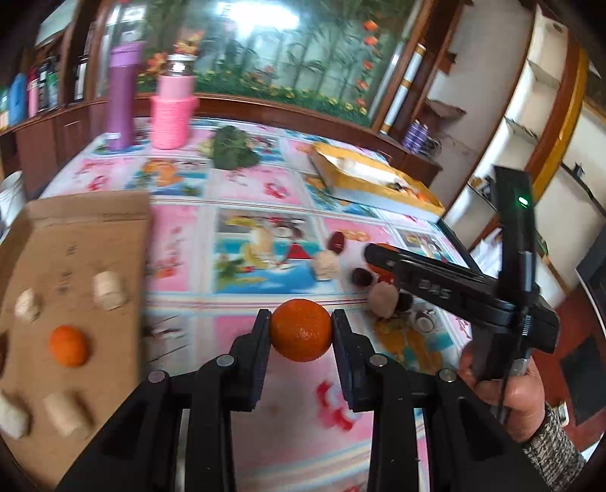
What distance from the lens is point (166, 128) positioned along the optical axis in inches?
12.74

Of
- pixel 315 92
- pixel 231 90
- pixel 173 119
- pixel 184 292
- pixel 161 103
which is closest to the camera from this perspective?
pixel 184 292

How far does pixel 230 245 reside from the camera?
0.240m

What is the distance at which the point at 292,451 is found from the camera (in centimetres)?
11.8

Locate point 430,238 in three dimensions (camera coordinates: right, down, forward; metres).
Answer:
(0.254, -0.031, 0.408)

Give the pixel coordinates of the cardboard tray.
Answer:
(87, 242)

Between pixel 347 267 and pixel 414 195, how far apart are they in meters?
0.328

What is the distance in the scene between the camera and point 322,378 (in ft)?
0.551

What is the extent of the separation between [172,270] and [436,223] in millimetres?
535

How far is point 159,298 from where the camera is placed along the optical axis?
170 mm

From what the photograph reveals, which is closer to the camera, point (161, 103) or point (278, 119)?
point (161, 103)

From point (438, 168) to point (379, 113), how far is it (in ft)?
2.047

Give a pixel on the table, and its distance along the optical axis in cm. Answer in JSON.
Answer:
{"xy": [288, 447], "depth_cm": 12.0}

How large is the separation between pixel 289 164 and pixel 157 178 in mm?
255

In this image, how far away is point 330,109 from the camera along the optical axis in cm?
121.0

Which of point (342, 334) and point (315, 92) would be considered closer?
point (342, 334)

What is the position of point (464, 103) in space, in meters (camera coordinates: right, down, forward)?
(1.225, -1.146, 1.150)

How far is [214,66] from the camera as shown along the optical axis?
88.5cm

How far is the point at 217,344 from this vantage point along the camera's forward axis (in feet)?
0.532
